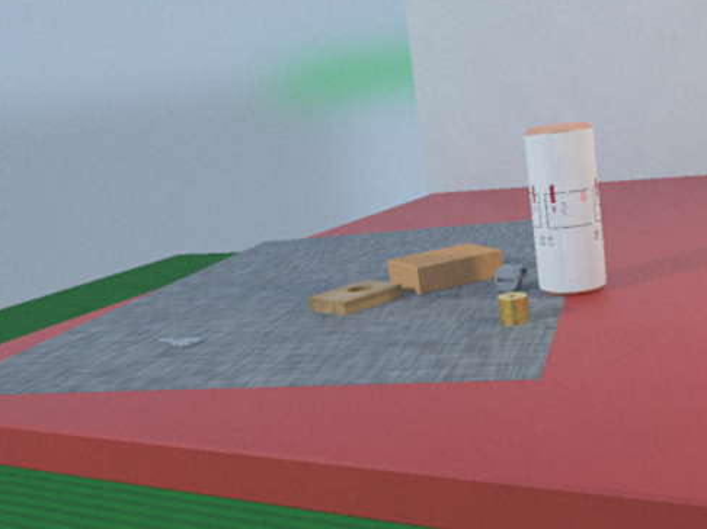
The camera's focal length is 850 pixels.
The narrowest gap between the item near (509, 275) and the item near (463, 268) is 37 millimetres.
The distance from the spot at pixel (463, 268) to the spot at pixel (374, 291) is 87 millimetres.
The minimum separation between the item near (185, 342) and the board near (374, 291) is 104 millimetres.
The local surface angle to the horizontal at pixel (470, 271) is 90 deg.
